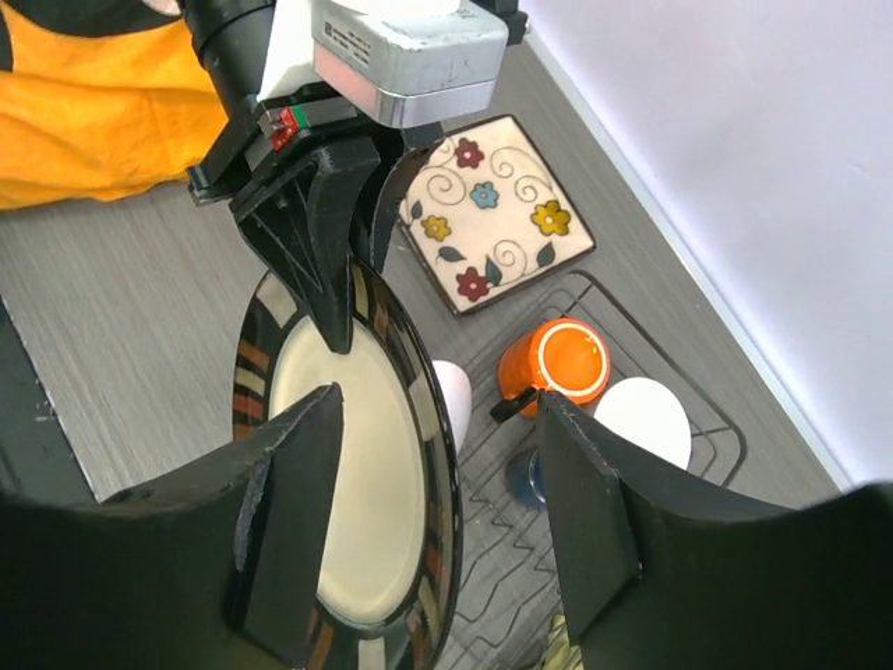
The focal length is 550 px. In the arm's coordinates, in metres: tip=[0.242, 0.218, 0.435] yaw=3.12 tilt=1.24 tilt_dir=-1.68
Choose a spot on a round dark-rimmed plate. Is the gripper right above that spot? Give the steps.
Round dark-rimmed plate: pixel (408, 641)
Going straight down, the gripper lands at: (381, 458)
Gap right in the image ~ 0.015 m
Gap up in the image ~ -0.079 m
Image right, in the arm's axes = (cos(yaw), sin(yaw)) = (cos(3.12), sin(3.12)) = (-1.000, 0.022)
Image up, in the arm's axes = (-sin(yaw), cos(yaw)) = (-0.022, -1.000)
Move = gap right * image right + gap up * image up = 0.015 * (-1.000, 0.022) + (-0.079) * (-0.022, -1.000) = (-0.013, 0.079) m
Goal = tip + move = (0.242, 0.218) + (-0.013, 0.079) = (0.229, 0.297) m
Distance to move = sqrt((-0.013)**2 + 0.079**2) = 0.080 m
Lined up (within 0.02 m)? 0.080 >= 0.02, so no
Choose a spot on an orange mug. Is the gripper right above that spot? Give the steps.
Orange mug: pixel (563, 356)
Going straight down, the gripper lands at: (381, 458)
Gap right in the image ~ 0.186 m
Gap up in the image ~ 0.123 m
Image right, in the arm's axes = (cos(yaw), sin(yaw)) = (cos(3.12), sin(3.12)) = (-1.000, 0.022)
Image up, in the arm's axes = (-sin(yaw), cos(yaw)) = (-0.022, -1.000)
Move = gap right * image right + gap up * image up = 0.186 * (-1.000, 0.022) + 0.123 * (-0.022, -1.000) = (-0.189, -0.119) m
Goal = tip + move = (0.242, 0.218) + (-0.189, -0.119) = (0.053, 0.099) m
Distance to move = sqrt((-0.189)**2 + (-0.119)**2) = 0.223 m
Lined up (within 0.02 m)? 0.223 >= 0.02, so no
